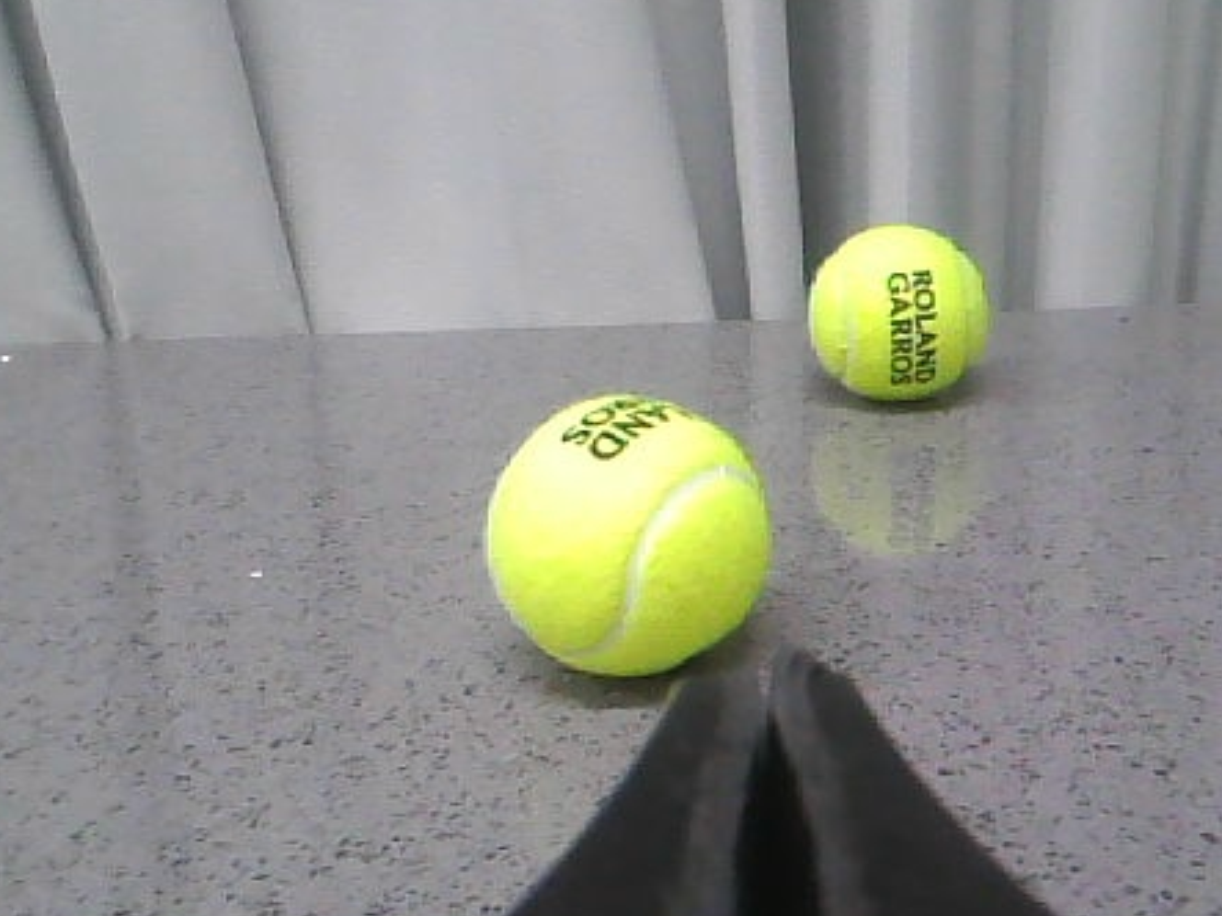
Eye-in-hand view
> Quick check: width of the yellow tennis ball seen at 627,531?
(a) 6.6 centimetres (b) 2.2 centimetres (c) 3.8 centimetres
a
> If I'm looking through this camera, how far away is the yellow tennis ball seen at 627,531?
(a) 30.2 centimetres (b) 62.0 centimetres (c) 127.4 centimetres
a
